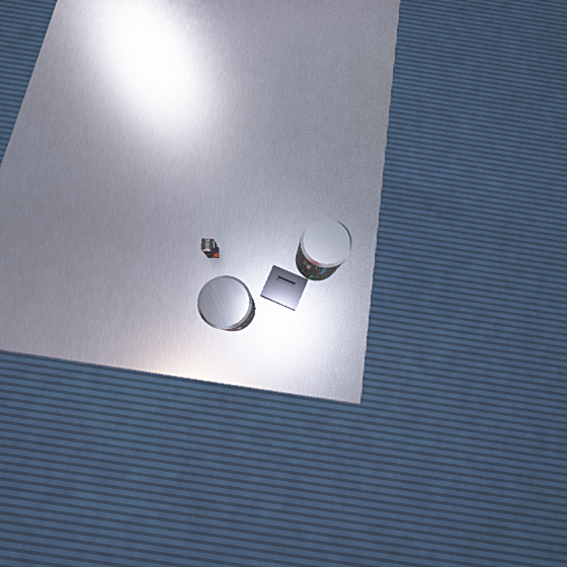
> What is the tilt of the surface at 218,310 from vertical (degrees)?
around 90 degrees
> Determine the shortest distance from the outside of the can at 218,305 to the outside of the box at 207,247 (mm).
around 56 millimeters
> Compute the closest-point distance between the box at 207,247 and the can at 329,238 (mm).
around 132 millimeters
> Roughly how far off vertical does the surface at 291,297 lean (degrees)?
around 90 degrees
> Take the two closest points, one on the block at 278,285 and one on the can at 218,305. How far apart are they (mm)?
around 12 millimeters
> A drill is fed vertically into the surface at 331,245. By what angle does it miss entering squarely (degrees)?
around 0 degrees
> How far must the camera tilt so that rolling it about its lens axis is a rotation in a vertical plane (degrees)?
around 80 degrees
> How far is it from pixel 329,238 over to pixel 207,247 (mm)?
around 190 millimeters
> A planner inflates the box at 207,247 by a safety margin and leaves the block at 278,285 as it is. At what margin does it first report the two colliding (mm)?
around 93 millimeters
